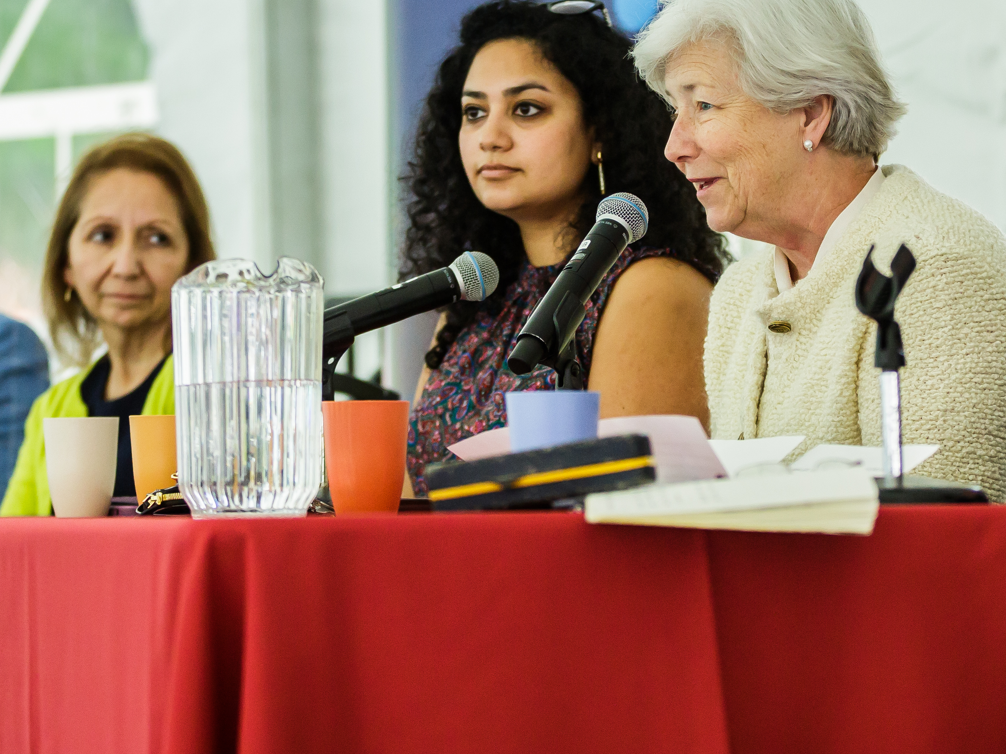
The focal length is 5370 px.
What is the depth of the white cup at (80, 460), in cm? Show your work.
Opposite edges: (80, 417), (80, 517)
Actual size parallel to the image plane ≈ 8.2 cm
Apparent size = 517 - 417 = 100 px
Distance = focal length × actual size / apparent size = 5370 × 8.2 / 100 = 440.3 cm
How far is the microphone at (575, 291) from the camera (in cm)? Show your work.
Opposite edges: (634, 194), (522, 374)
Actual size parallel to the image plane ≈ 16.9 cm
Apparent size = √((634 - 522)² + (374 - 194)²) = 212 px
Distance = focal length × actual size / apparent size = 5370 × 16.9 / 212 = 428.1 cm
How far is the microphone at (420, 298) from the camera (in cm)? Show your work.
Opposite edges: (324, 336), (497, 267)
Actual size parallel to the image plane ≈ 15.2 cm
Apparent size = √((497 - 324)² + (336 - 267)²) = 186 px
Distance = focal length × actual size / apparent size = 5370 × 15.2 / 186 = 438.8 cm
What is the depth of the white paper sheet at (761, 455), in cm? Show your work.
Opposite edges: (711, 447), (802, 442)
Actual size parallel to the image plane ≈ 7.1 cm
Apparent size = √((802 - 711)² + (447 - 442)²) = 91 px
Distance = focal length × actual size / apparent size = 5370 × 7.1 / 91 = 419.0 cm
